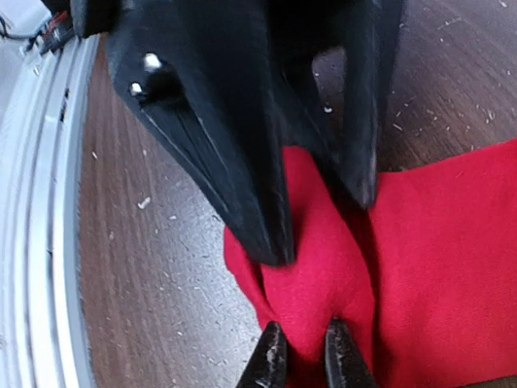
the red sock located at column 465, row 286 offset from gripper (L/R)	5.2 centimetres to the right
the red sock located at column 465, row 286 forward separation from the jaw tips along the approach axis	0.7 centimetres
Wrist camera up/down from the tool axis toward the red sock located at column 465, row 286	up
